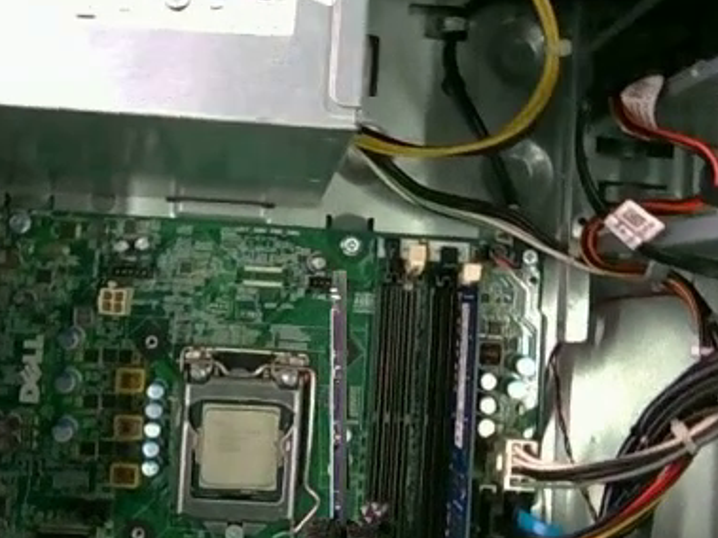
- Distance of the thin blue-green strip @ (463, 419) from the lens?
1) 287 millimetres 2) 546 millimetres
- 1)
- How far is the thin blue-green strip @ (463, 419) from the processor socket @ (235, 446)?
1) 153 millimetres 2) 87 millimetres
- 2)
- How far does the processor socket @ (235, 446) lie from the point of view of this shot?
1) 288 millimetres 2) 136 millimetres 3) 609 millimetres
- 1)
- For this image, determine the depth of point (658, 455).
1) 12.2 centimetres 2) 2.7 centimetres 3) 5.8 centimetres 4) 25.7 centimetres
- 4)
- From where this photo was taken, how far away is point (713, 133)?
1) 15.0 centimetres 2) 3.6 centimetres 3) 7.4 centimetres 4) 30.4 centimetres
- 4)
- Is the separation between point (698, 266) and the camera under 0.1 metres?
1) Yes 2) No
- 2)
